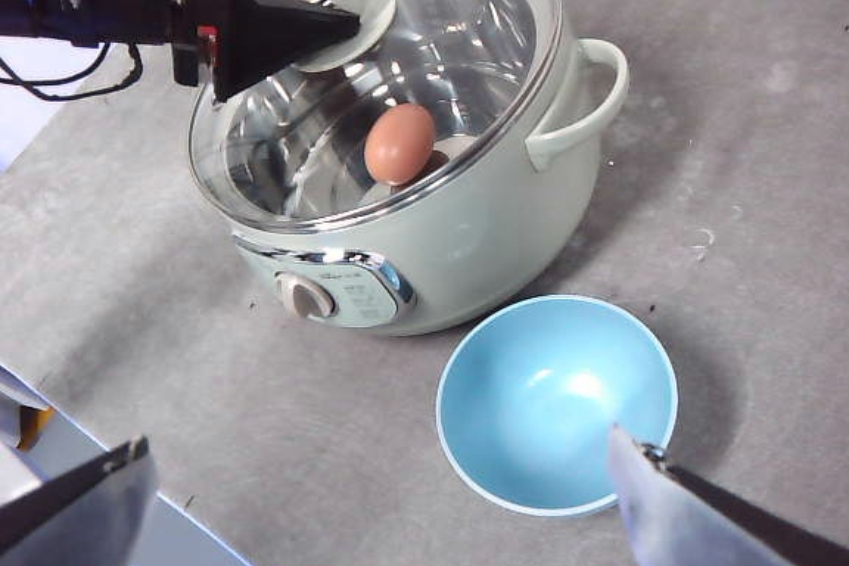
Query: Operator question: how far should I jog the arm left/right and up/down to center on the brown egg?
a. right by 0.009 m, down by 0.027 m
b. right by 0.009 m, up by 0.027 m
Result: b
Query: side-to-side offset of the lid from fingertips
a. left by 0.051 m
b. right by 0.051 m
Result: b
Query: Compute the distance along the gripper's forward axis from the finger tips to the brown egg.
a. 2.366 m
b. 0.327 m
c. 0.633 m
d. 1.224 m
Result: b
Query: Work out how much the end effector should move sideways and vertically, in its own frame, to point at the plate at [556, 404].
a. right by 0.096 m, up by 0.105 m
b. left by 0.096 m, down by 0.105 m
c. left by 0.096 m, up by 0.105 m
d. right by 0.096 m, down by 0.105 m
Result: d
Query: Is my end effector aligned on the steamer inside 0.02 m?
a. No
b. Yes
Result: a
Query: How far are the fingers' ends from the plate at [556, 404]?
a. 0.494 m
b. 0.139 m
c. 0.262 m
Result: c
